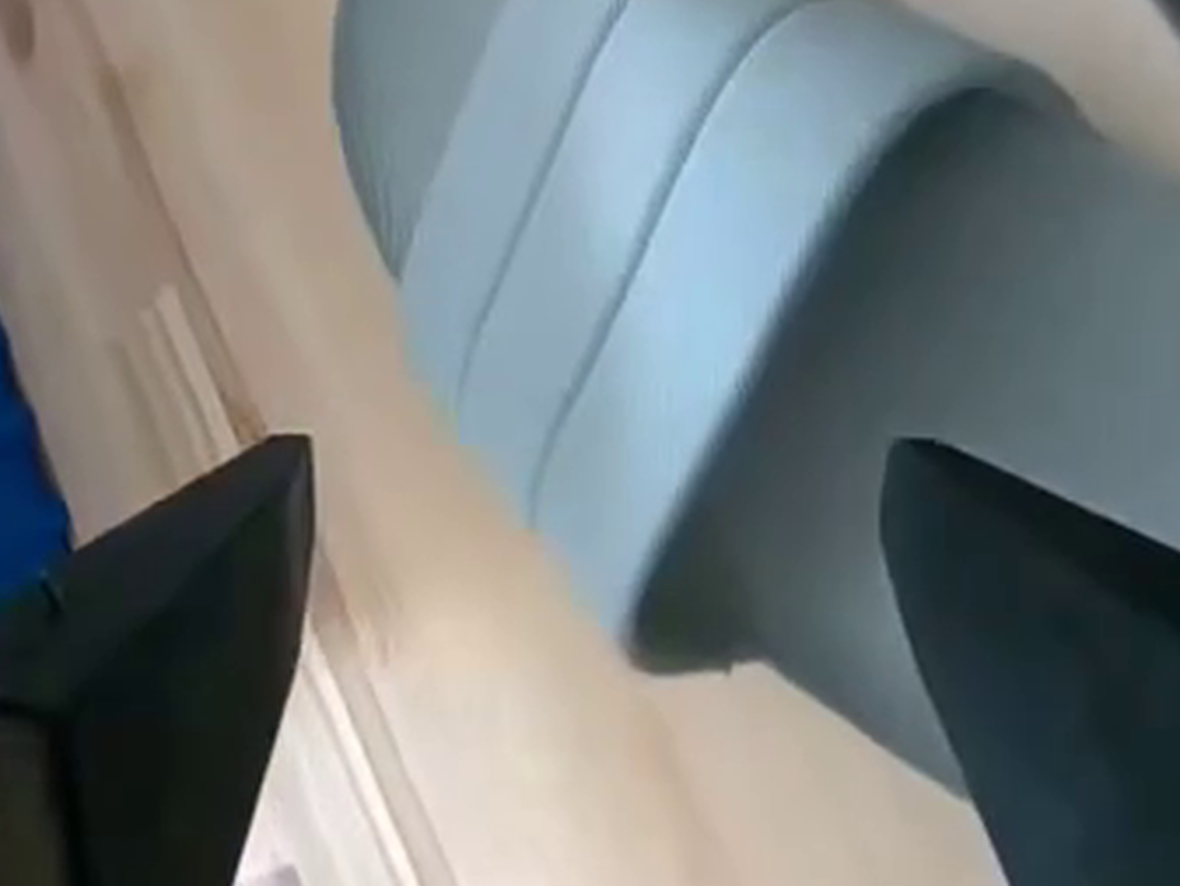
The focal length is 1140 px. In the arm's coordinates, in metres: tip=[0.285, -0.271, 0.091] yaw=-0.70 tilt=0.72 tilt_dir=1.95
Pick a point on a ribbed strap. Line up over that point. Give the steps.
Ribbed strap: pixel (726, 187)
Where the gripper would land: (957, 400)
Error right in the picture ≈ -0.012 m
Error up in the picture ≈ 0.033 m
Picture right, in the arm's axes = (cos(yaw), sin(yaw)) = (cos(-0.70), sin(-0.70)) = (0.765, -0.644)
Picture up, in the arm's axes = (-sin(yaw), cos(yaw)) = (0.644, 0.765)
Move = error right · picture right + error up · picture up = -0.012 · (0.765, -0.644) + 0.033 · (0.644, 0.765) = (0.012, 0.033) m
Target = tip + move = (0.285, -0.271) + (0.012, 0.033) = (0.297, -0.238) m
Distance to move = √(0.012² + 0.033²) = 0.035 m
Lined up before the move (within 0.02 m)? 0.035 ≥ 0.02, so no
